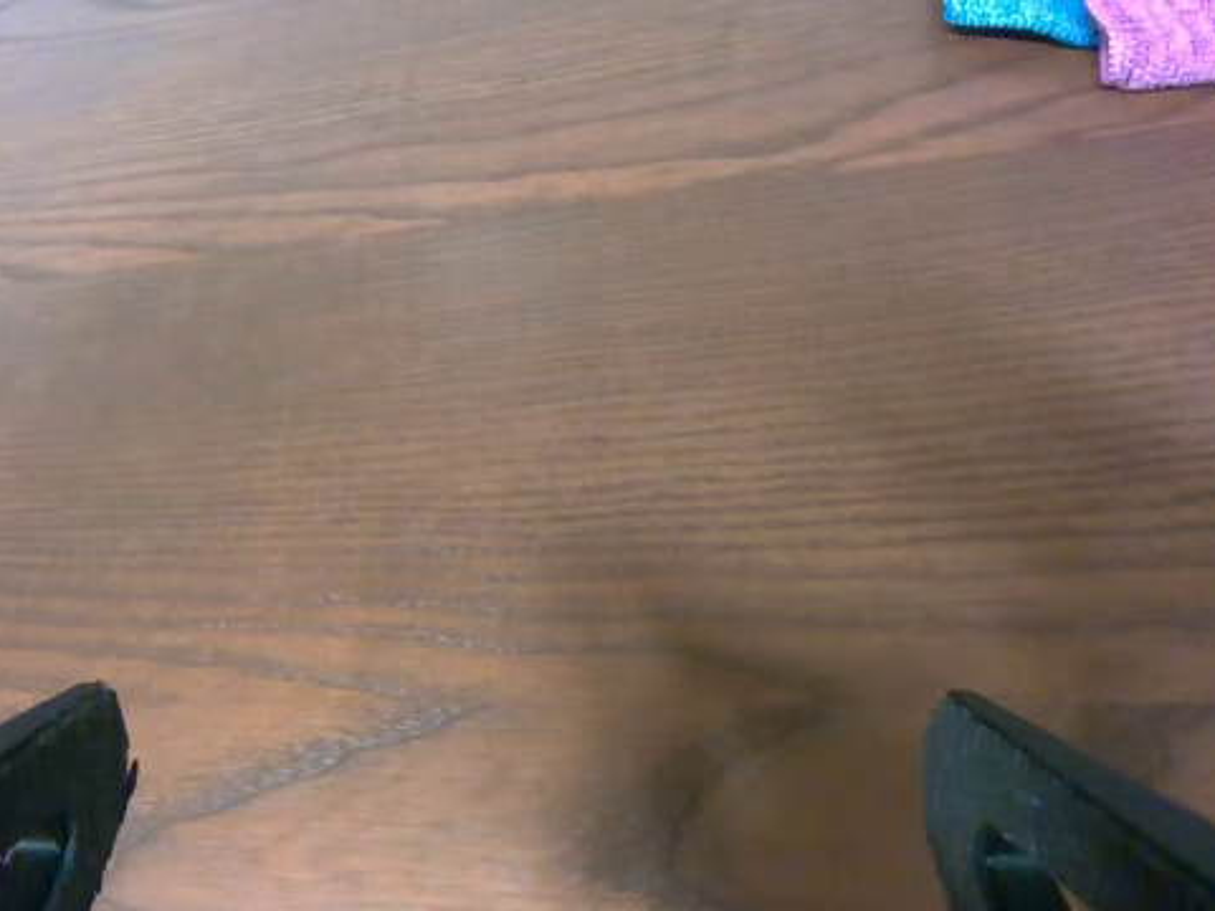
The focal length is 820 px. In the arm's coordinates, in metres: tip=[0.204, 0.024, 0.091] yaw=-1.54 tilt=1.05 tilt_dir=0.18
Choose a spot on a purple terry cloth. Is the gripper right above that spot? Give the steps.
Purple terry cloth: pixel (1175, 41)
Going straight down, the gripper lands at: (629, 875)
Gap right in the picture ≈ 0.194 m
Gap up in the picture ≈ 0.235 m
Picture right, in the arm's axes = (cos(yaw), sin(yaw)) = (cos(-1.54), sin(-1.54)) = (0.031, -1.000)
Picture up, in the arm's axes = (-sin(yaw), cos(yaw)) = (1.000, 0.031)
Move = gap right × picture right + gap up × picture up = 0.194 × (0.031, -1.000) + 0.235 × (1.000, 0.031) = (0.241, -0.187) m
Target = tip + move = (0.204, 0.024) + (0.241, -0.187) = (0.445, -0.163) m
Distance to move = √(0.241² + (-0.187)²) = 0.305 m
Lined up (within 0.02 m)? 0.305 ≥ 0.02, so no
